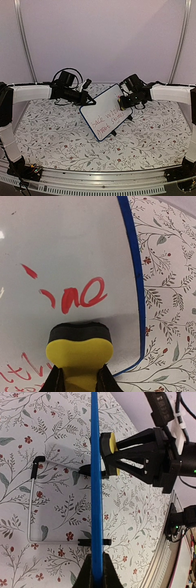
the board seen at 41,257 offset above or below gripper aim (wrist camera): Up by 0.08 m.
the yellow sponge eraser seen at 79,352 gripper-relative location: Left by 0.00 m, up by 0.03 m, back by 0.01 m.
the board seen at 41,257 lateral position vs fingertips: Left by 0.02 m.
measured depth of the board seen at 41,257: 0.06 m.
